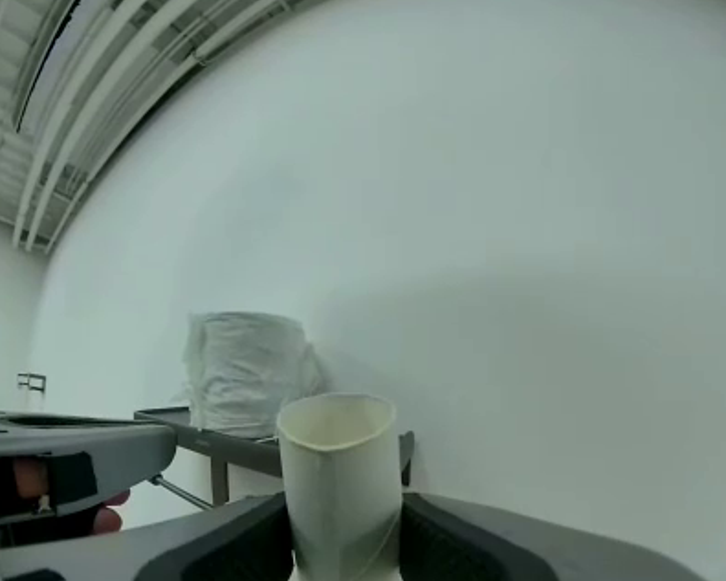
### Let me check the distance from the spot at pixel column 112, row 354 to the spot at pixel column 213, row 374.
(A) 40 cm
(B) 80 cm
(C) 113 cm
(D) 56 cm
D

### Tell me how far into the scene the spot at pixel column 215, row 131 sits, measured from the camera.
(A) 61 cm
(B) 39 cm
A

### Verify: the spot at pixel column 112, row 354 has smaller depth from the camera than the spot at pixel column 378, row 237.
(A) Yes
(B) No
B

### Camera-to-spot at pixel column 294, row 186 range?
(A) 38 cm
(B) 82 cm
A

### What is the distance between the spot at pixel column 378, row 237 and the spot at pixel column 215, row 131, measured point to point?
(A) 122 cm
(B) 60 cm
B

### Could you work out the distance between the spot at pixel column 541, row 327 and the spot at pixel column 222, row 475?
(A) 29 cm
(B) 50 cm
A

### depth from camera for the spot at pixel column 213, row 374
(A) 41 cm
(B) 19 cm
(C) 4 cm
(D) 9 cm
B

